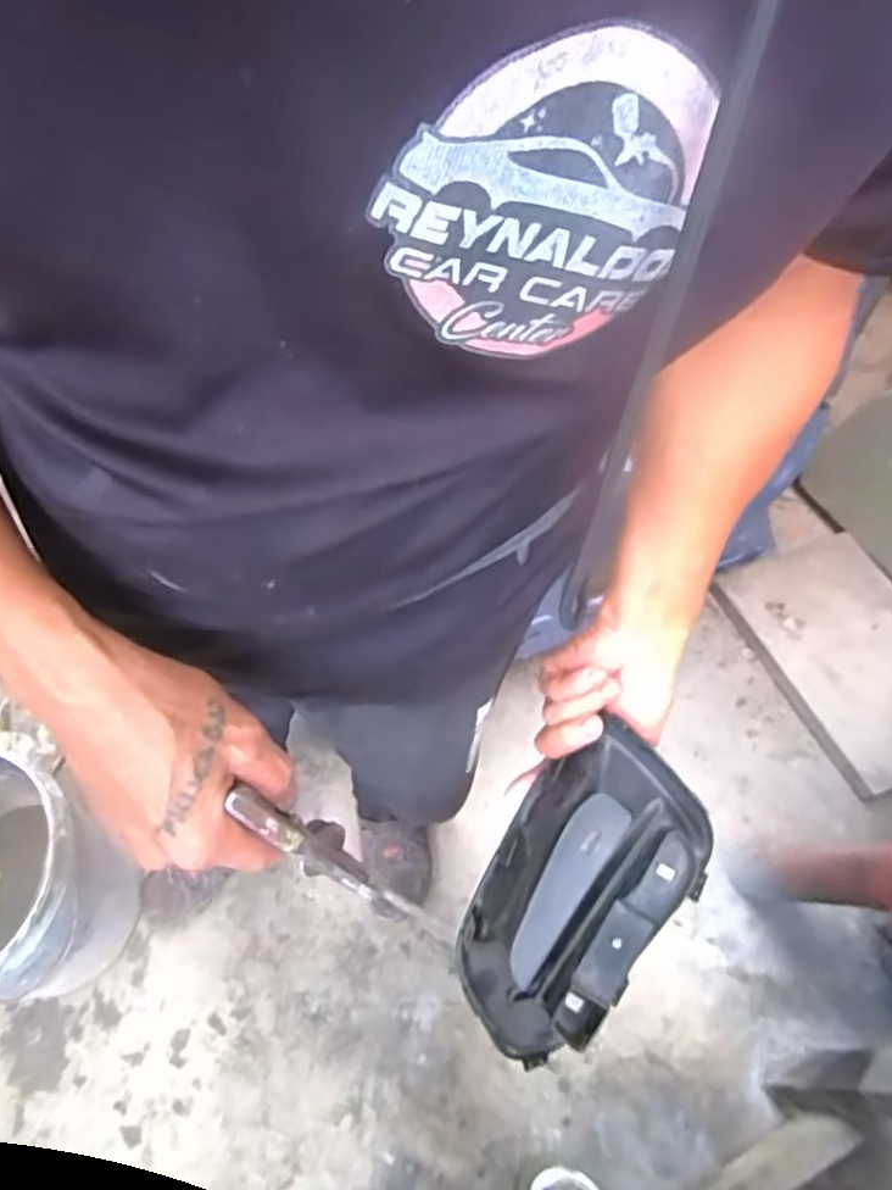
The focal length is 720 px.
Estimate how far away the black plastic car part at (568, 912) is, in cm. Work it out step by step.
Opposite edges: (672, 768), (481, 1022)
Actual size: about 23.3 cm
Size in pixels = sqrt((672 - 481)^2 + (1022 - 768)^2) = 318 px
Distance from the camera = focal length * actual size / size in pixels = 720 * 23.3 / 318 = 52.8 cm
